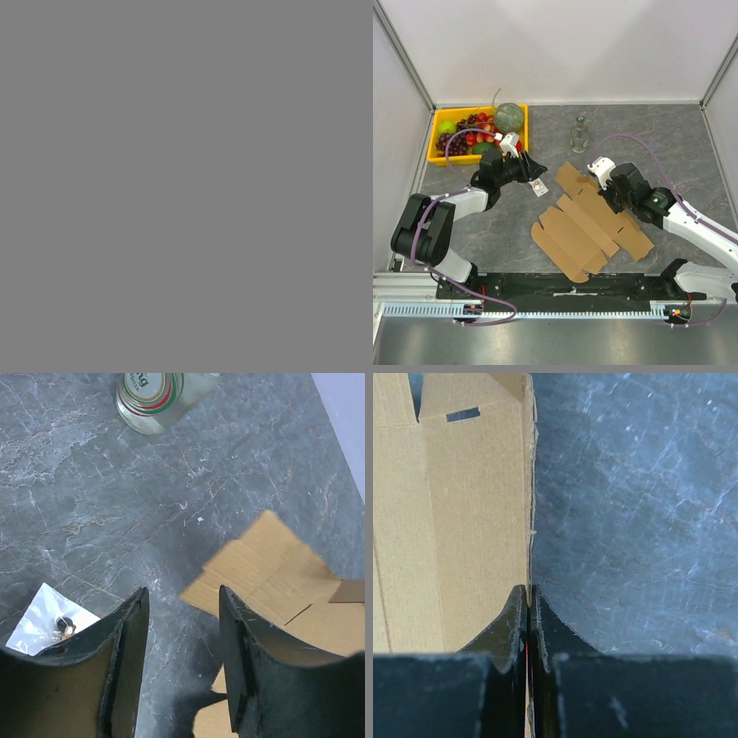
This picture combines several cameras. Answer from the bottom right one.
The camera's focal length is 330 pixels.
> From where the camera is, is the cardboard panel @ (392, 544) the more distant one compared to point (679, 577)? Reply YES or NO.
NO.
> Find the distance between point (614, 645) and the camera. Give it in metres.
0.296 metres.
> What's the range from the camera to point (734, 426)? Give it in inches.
11.6 inches.
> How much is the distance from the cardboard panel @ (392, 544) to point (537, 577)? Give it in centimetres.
11.6 centimetres.
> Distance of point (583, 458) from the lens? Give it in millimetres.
268 millimetres.
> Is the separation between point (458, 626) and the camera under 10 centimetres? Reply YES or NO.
NO.
